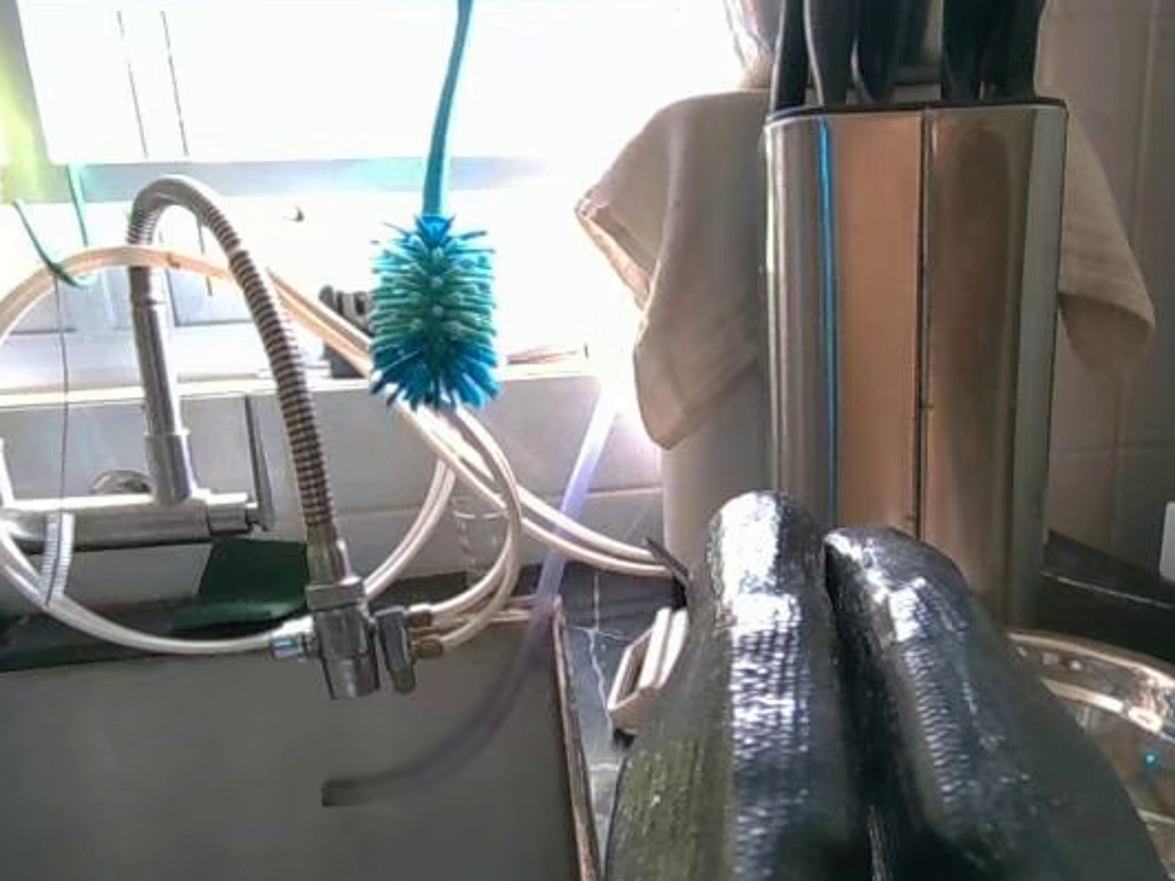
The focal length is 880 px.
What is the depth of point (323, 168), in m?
0.527
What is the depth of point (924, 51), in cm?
35.0
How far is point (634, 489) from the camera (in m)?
0.555
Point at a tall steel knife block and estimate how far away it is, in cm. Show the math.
Position in the image: (915, 215)
Edge pixels: (769, 363), (1052, 363)
Size in pixels = 1052 - 769 = 283 px
True size: about 10.7 cm
Distance from the camera = focal length * true size / size in pixels = 880 * 10.7 / 283 = 33.3 cm
